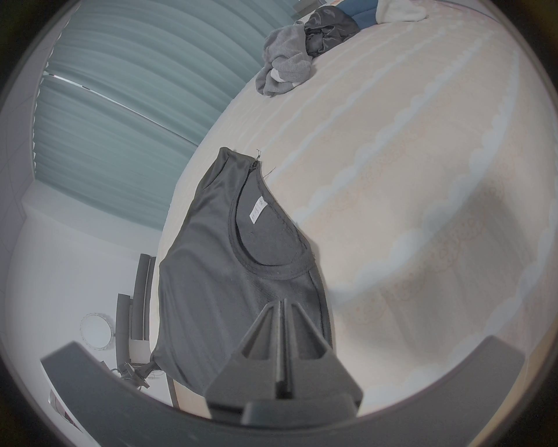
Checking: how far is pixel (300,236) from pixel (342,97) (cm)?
Roughly 18.7 cm.
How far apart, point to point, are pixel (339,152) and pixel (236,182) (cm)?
Roughly 17.9 cm.
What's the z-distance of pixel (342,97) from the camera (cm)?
Roughly 15.1 cm.
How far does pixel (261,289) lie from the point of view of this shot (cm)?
Roughly 14.0 cm.
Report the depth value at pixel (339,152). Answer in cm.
Roughly 13.3 cm.
